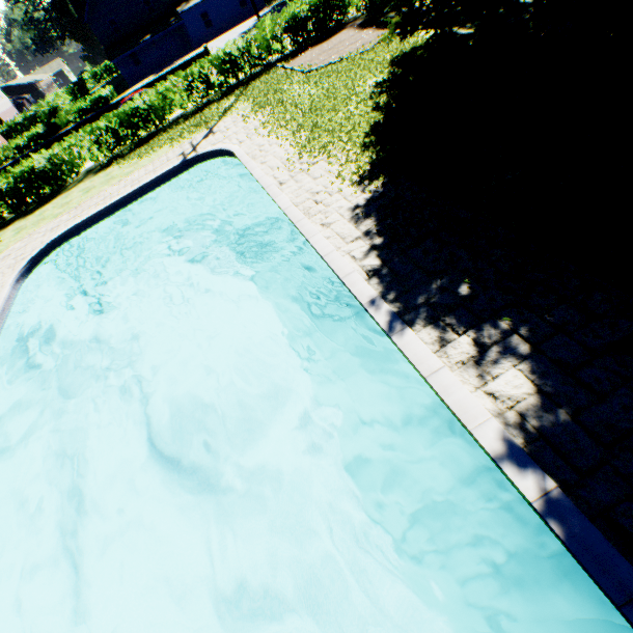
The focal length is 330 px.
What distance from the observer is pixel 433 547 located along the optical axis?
5067 mm

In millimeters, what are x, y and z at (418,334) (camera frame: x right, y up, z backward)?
(1501, -270, -4903)

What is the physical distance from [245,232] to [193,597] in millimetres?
12161

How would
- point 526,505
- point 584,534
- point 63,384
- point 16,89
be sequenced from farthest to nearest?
point 16,89 > point 63,384 > point 526,505 > point 584,534

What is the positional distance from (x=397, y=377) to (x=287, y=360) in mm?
2997

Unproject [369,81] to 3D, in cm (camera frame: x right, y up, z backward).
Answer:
(196, 862, -1219)

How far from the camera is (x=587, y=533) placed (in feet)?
9.83

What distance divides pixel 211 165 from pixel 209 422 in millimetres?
11179

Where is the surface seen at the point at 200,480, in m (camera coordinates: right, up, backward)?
(-2.54, -3.62, -7.27)

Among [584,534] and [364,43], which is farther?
[364,43]

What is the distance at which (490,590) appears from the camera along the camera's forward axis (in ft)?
14.9

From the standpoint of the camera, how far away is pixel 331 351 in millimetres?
8297

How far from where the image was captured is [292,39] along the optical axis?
63.9 feet

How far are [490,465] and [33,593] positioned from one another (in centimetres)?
955

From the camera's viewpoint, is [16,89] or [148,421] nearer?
[148,421]

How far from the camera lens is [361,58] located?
14.0 m

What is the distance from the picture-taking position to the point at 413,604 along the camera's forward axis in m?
4.73

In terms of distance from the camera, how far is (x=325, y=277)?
870 centimetres

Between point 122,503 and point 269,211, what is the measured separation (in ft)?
34.9

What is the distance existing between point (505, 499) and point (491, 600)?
1433 millimetres

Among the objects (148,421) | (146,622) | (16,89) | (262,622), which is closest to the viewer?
(262,622)

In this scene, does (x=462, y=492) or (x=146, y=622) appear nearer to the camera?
(x=462, y=492)

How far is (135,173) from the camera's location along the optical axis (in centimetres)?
1568
